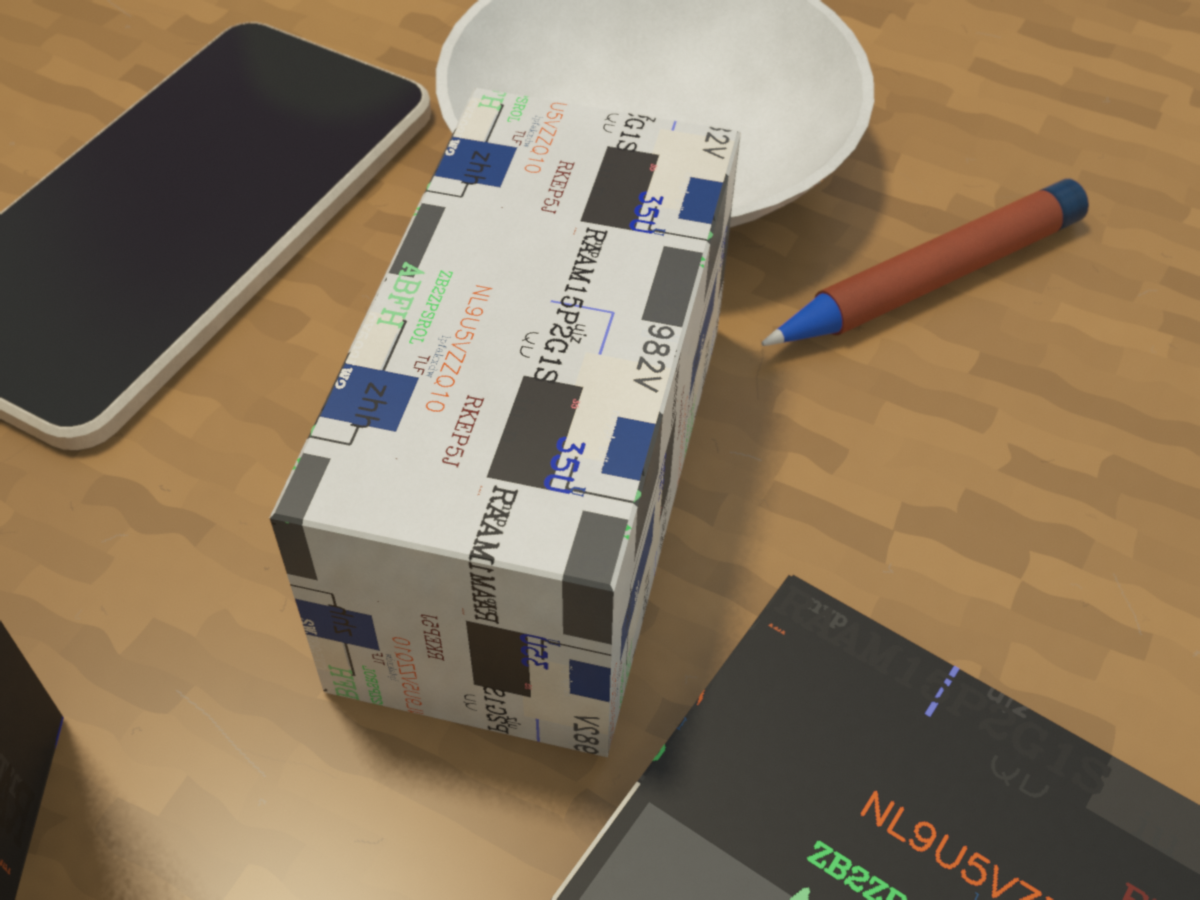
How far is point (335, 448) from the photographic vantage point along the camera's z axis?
0.834 ft

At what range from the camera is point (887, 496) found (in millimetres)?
333

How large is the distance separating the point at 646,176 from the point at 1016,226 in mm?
127

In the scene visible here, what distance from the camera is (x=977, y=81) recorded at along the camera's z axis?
0.432 meters

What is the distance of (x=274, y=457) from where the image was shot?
1.108 ft

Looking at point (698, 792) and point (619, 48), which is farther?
point (619, 48)

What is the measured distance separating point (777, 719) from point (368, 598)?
0.086 m

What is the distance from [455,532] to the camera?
0.797ft

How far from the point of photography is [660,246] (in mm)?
288

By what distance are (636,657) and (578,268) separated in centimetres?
8.7

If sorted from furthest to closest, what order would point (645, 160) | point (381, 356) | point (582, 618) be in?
1. point (645, 160)
2. point (381, 356)
3. point (582, 618)

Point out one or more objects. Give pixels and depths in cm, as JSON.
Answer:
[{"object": "phone", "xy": [181, 221], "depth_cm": 37.7}, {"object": "bowl", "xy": [682, 75], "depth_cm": 42.5}]

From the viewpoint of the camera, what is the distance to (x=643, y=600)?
301 mm

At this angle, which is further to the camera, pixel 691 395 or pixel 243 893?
pixel 691 395

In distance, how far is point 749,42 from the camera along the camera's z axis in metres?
0.421

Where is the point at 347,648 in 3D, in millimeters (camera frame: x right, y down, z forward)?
(-51, 40, 278)

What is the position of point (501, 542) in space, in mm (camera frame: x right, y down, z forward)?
(-17, 16, 242)
